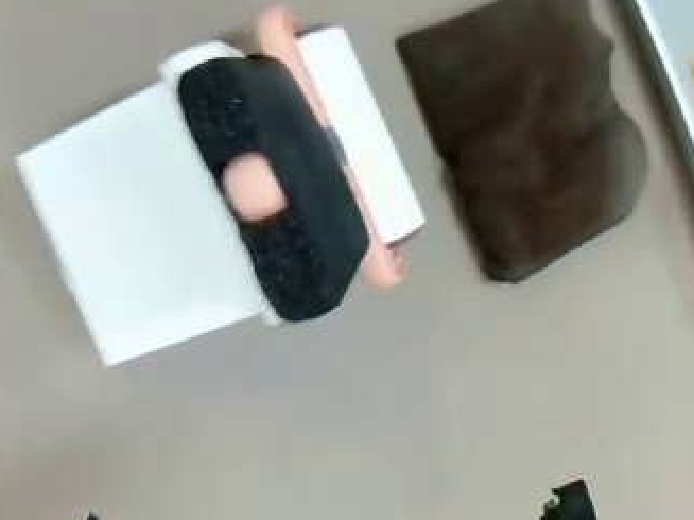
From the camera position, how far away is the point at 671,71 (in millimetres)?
516

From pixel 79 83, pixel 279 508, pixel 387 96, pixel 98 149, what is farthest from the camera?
pixel 387 96

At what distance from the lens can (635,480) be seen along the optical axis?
505 millimetres

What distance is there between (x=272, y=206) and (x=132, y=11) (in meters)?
0.188

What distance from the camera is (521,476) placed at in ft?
1.475

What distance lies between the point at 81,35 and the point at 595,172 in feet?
1.038

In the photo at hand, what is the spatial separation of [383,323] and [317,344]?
41 millimetres

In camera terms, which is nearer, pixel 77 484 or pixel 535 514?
pixel 77 484

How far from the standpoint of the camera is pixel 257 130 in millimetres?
213

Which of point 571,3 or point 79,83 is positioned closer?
point 79,83

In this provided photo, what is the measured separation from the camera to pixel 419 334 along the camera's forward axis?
0.418 meters

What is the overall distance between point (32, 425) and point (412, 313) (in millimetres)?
206

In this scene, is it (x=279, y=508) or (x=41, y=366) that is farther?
(x=279, y=508)

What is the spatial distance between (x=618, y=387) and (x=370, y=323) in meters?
0.204

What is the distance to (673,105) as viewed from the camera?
52.7cm

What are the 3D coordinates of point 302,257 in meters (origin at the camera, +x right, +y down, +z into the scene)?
(-0.012, -0.001, 0.217)

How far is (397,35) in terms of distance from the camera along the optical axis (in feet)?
1.404

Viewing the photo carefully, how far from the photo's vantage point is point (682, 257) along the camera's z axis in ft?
1.790

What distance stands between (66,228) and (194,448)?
118 mm

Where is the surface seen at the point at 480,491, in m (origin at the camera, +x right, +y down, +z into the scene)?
(0.080, 0.134, 0.434)

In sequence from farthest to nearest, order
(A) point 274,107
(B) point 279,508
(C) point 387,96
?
(C) point 387,96 → (B) point 279,508 → (A) point 274,107

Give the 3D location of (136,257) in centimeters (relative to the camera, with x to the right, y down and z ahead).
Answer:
(-8.7, -0.1, 31.2)

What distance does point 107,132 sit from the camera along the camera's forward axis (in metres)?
0.303
